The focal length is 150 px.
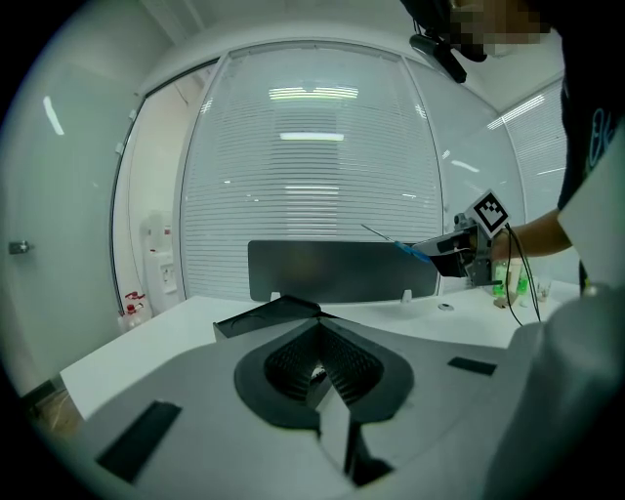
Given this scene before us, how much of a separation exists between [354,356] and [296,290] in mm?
490

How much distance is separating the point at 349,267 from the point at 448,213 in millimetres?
568

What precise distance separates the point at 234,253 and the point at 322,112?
2.406 ft

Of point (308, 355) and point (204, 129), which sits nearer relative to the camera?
point (308, 355)

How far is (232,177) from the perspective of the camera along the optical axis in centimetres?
54.0

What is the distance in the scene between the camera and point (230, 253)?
0.558 m

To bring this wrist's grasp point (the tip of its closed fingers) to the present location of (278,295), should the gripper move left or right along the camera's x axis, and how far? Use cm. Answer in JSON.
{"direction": "left", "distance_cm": 14.4}

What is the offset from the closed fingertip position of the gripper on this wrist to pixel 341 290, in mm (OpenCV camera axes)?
(93, 113, 432)

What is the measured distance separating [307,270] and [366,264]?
22.4 centimetres

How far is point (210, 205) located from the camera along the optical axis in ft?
1.784

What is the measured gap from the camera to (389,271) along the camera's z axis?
1.768ft

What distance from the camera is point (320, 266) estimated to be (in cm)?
53.2

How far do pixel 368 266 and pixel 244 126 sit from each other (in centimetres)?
81.6

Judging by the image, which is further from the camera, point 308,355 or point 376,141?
point 376,141

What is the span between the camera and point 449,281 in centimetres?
58.0

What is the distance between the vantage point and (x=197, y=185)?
1.755 ft

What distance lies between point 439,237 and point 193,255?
83.7cm

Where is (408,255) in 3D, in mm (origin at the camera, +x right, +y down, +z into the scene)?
(378, 35, 535)

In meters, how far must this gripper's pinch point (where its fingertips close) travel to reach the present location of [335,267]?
0.429

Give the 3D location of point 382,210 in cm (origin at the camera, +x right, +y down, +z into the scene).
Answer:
(27.7, -14.9, 56.5)

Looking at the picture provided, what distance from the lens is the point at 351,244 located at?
527 mm

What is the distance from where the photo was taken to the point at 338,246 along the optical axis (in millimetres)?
527

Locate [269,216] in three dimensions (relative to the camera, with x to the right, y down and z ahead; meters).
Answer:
(-0.179, -0.119, 0.556)

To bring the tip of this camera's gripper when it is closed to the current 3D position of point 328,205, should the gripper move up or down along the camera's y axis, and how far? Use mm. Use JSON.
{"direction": "up", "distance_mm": 214}
